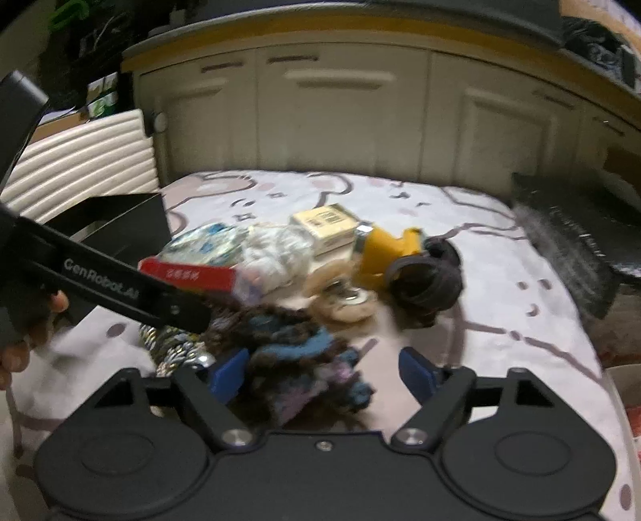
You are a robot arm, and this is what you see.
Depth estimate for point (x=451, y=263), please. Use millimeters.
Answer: about 230 mm
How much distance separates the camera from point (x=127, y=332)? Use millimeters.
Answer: about 214 mm
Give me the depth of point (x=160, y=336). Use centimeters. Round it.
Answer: about 17 cm
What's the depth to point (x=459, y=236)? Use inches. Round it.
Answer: about 15 in
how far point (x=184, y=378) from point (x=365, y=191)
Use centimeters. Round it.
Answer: about 48 cm
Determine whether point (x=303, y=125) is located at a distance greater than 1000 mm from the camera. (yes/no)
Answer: no
